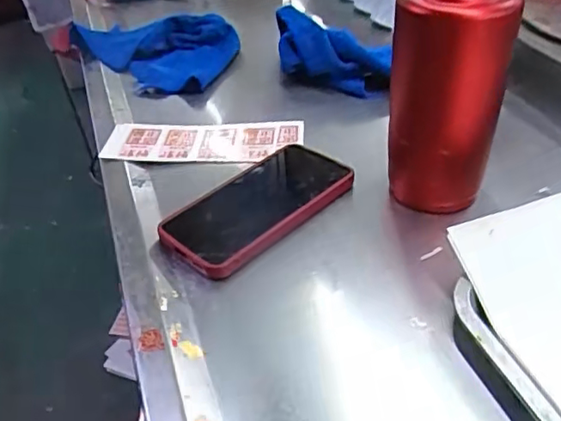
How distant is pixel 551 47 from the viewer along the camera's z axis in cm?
68.2

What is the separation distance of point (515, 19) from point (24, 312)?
1.39m

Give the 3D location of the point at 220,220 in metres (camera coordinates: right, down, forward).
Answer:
(-0.050, 0.008, 0.480)

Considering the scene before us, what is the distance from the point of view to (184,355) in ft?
1.28

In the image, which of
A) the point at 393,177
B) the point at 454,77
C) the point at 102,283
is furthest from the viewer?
the point at 102,283

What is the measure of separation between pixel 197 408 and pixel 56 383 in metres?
1.02

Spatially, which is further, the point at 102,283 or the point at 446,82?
the point at 102,283

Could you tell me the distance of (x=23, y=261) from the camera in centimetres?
157.6

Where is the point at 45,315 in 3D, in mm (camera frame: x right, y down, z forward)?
(-594, 267, 1454)

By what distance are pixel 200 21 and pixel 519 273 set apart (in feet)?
1.80

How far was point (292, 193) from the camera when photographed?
503mm

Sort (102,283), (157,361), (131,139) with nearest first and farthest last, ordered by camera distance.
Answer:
(157,361)
(131,139)
(102,283)

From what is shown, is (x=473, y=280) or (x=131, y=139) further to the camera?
(x=131, y=139)

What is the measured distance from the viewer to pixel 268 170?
52.4 centimetres

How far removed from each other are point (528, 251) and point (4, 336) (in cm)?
133.8

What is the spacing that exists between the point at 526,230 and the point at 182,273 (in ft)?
0.83

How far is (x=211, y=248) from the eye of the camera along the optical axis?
0.45m

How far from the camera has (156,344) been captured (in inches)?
15.57

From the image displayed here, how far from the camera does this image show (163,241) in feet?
1.54

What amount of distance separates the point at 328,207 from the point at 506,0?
200mm

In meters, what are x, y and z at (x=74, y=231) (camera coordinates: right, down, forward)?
(-0.580, 0.059, 1.619)

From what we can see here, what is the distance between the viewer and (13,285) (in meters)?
1.53

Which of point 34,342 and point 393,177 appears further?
point 34,342
